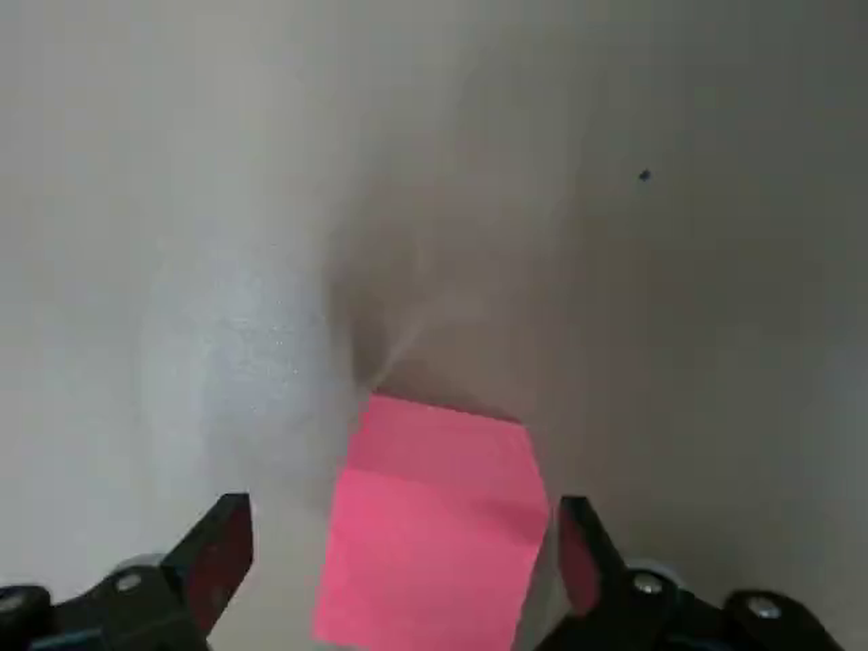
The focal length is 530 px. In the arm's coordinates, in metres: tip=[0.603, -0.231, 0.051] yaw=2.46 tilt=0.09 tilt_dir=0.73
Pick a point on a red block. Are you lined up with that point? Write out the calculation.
Red block: pixel (436, 522)
Spot straight below the gripper: (408, 503)
Gap right in the picture ~ 0.009 m
Gap up in the picture ~ 0.003 m
Picture right, in the arm's axes = (cos(yaw), sin(yaw)) = (cos(2.46), sin(2.46)) = (-0.777, 0.630)
Picture up, in the arm's axes = (-sin(yaw), cos(yaw)) = (-0.630, -0.777)
Move = gap right * picture right + gap up * picture up = 0.009 * (-0.777, 0.630) + 0.003 * (-0.630, -0.777) = (-0.009, 0.003) m
Target = tip + move = (0.603, -0.231) + (-0.009, 0.003) = (0.594, -0.228) m
Distance to move = sqrt((-0.009)**2 + 0.003**2) = 0.009 m
Lined up (within 0.02 m)? 0.009 < 0.02, so yes
